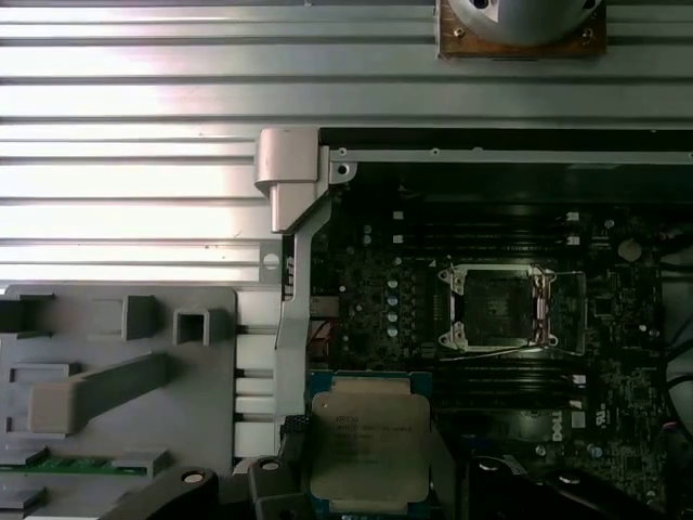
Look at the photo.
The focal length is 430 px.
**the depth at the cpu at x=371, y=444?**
15.2 cm

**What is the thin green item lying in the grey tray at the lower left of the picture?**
A memory module

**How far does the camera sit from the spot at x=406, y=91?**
40.8 cm

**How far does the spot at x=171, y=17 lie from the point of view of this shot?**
42.0 cm

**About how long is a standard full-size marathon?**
About 42 kilometres

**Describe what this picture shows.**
A robot gripper holds a computer processor near a dark motherboard with an empty socket, beside a grey tray of parts on a ridged metal surface.

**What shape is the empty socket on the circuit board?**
Roughly square

